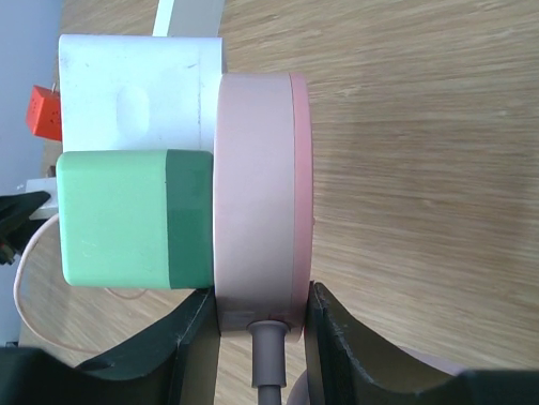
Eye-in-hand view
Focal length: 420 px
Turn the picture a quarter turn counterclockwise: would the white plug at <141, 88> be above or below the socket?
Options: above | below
below

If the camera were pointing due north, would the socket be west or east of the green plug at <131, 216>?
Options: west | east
east

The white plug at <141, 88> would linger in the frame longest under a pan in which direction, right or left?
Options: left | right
left

